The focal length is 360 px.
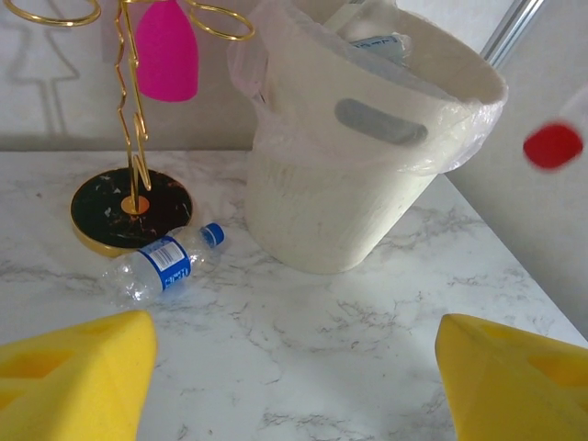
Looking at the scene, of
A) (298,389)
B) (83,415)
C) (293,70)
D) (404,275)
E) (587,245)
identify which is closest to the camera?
(83,415)

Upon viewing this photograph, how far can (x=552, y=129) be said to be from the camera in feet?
0.77

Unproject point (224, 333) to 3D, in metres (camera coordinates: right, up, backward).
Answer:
(-0.080, -0.135, -0.422)

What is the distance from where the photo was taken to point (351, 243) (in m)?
0.47

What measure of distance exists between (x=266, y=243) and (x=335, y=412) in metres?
0.23

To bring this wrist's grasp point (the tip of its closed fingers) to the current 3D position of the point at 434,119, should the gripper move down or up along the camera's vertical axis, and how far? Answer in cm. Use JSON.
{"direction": "up", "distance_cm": 11.9}

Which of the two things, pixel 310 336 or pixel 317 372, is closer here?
pixel 317 372

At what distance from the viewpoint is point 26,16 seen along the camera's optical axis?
37.8 centimetres

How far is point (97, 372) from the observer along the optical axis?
7.0 cm

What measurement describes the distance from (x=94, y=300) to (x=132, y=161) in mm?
165

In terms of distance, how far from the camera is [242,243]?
0.52 metres

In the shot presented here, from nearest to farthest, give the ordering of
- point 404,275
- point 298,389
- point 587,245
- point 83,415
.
point 83,415
point 298,389
point 404,275
point 587,245

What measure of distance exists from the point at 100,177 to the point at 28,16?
7.81 inches

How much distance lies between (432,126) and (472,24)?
0.50 m

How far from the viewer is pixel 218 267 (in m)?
0.48

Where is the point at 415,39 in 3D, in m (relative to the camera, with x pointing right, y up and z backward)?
(0.171, 0.250, -0.495)

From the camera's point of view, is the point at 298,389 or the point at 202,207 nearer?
the point at 298,389

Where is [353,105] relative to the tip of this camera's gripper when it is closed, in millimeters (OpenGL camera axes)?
(53, 132, -227)

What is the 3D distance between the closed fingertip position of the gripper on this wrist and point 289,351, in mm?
360

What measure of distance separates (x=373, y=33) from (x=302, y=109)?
0.24 meters

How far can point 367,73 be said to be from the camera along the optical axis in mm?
303

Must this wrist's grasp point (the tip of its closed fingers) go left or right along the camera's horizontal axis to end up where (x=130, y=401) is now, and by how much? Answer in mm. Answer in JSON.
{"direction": "left", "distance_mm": 39}

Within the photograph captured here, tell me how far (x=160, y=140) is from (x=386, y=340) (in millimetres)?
475

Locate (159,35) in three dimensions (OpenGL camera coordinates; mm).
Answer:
(-155, 213, -413)

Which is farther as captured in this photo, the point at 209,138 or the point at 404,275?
the point at 209,138

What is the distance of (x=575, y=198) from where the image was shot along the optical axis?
25.30 inches

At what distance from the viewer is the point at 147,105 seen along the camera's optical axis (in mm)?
557
